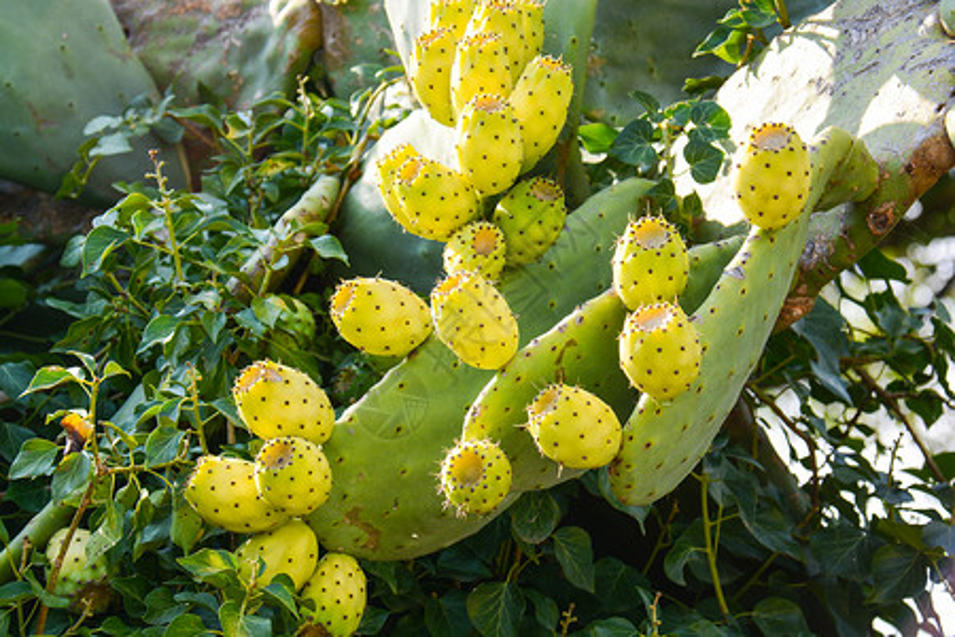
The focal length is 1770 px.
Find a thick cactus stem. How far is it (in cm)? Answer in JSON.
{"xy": [724, 349], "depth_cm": 102.1}
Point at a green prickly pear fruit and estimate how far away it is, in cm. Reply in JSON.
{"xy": [542, 105], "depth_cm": 111.6}
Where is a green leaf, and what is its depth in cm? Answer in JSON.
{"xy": [54, 379], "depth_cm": 108.7}
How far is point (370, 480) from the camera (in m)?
1.053
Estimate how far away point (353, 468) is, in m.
1.050
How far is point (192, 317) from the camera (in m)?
1.207
